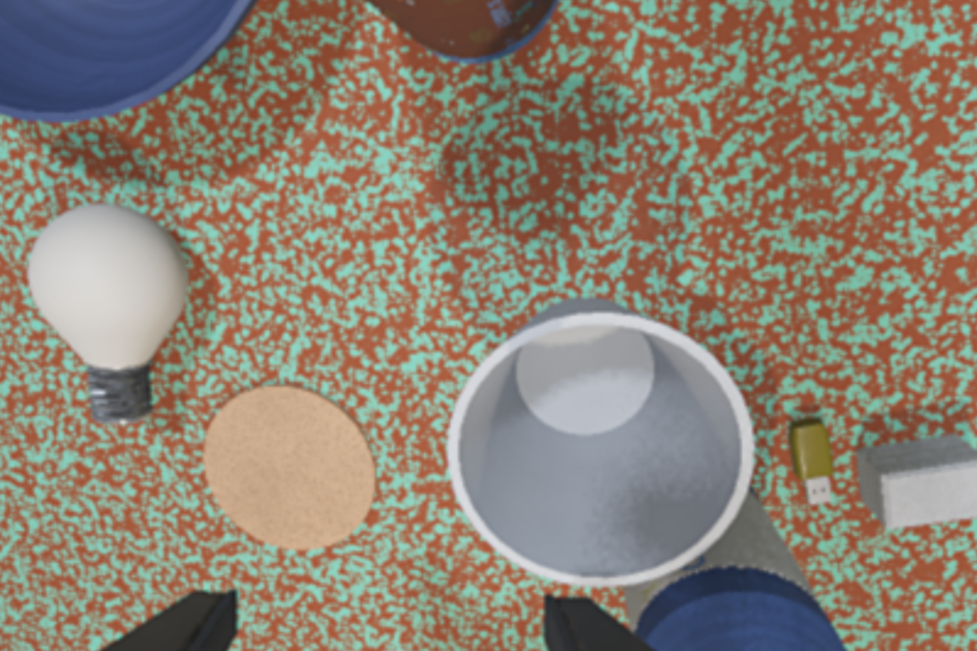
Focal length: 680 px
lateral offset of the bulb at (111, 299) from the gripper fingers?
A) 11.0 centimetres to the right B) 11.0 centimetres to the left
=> B
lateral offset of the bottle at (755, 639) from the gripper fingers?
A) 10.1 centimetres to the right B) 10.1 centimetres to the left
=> A
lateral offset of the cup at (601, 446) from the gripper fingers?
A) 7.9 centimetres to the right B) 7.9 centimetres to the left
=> A
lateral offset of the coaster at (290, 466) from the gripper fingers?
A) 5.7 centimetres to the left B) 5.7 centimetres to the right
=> A
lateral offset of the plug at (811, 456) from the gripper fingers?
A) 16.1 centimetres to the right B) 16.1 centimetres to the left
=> A
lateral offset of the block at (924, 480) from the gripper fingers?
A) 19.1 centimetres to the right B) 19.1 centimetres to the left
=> A
